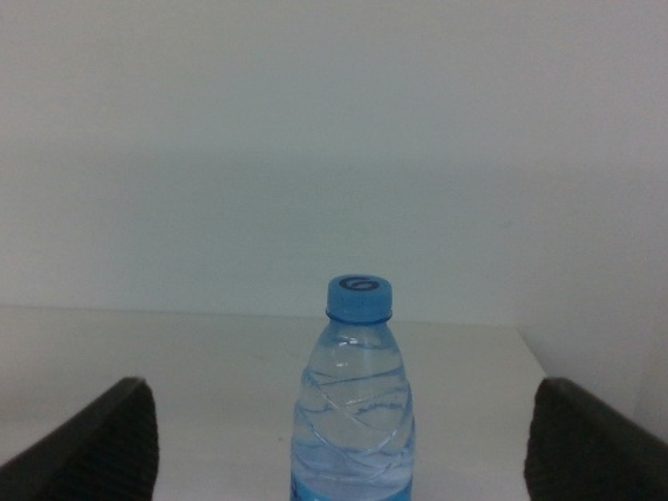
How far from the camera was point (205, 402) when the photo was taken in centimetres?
49.6

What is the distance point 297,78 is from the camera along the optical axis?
57.3 cm

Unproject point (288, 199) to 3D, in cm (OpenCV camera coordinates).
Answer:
(-4.4, -5.0, 61.3)

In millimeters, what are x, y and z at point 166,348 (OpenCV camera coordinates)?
(-157, 92, 584)

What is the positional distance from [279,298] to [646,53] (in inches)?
16.02

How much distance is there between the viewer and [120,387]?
0.357 ft

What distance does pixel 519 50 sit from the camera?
22.33 inches

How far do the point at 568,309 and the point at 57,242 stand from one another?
1.719 feet

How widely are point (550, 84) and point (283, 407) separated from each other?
1.209ft

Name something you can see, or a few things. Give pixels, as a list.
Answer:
- water bottle (354,404)

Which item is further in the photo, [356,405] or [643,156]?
[643,156]

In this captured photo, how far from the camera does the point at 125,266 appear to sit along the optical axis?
0.639 m

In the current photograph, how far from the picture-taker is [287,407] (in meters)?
0.496

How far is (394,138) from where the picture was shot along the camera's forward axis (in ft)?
1.942

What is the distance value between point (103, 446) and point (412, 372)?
1.586 feet

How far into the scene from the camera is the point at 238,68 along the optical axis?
1.873 feet

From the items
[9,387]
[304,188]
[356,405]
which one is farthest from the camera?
[304,188]

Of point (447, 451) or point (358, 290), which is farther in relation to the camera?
point (447, 451)
